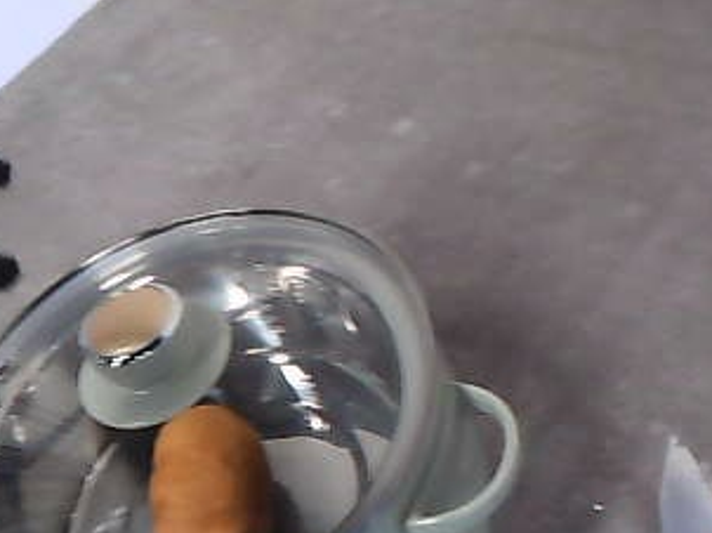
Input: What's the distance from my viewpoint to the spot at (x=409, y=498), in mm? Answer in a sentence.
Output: The spot at (x=409, y=498) is at a depth of 424 mm.
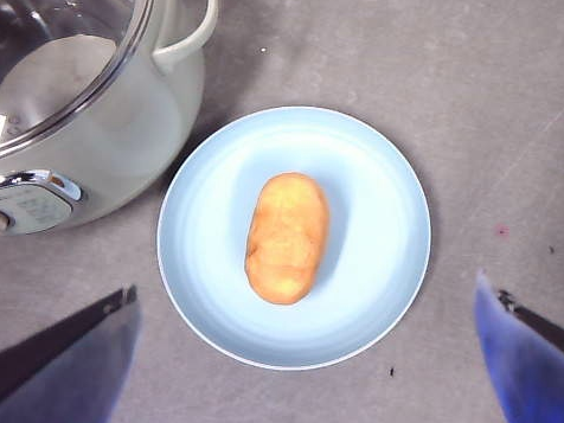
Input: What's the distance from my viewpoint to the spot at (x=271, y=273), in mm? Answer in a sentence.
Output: The spot at (x=271, y=273) is at a depth of 356 mm.
